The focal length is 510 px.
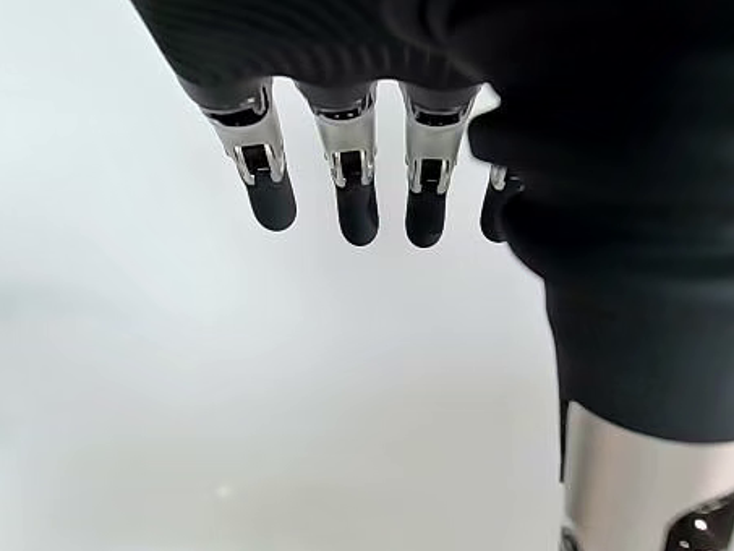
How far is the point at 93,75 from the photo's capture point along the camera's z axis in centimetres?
37.6

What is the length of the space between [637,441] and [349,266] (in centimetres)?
24.8

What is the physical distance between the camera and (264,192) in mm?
173

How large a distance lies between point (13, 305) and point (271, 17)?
0.328 metres

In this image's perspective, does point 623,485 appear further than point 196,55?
No

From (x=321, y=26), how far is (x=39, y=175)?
347 millimetres

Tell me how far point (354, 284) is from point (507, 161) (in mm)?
237

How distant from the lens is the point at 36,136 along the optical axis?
36.8cm

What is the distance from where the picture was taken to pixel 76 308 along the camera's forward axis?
32.4 cm

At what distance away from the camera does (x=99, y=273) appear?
329 mm

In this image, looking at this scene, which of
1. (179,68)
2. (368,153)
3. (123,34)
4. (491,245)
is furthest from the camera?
(123,34)

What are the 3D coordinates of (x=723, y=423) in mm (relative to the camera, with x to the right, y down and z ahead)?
(42, 17, 55)

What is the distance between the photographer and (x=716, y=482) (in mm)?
59

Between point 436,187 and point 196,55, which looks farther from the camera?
point 436,187

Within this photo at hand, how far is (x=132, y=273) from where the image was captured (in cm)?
32.5

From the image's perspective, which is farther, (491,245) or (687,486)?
(491,245)

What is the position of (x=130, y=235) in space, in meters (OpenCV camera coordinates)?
(-0.144, -0.023, 0.333)

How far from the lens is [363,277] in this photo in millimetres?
299

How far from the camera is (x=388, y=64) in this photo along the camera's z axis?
0.286ft

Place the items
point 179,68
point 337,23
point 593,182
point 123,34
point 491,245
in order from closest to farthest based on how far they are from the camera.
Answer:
point 593,182 < point 337,23 < point 179,68 < point 491,245 < point 123,34

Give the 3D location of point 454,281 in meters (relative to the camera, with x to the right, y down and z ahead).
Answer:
(0.050, 0.003, 0.288)

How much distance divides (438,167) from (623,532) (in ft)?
0.387
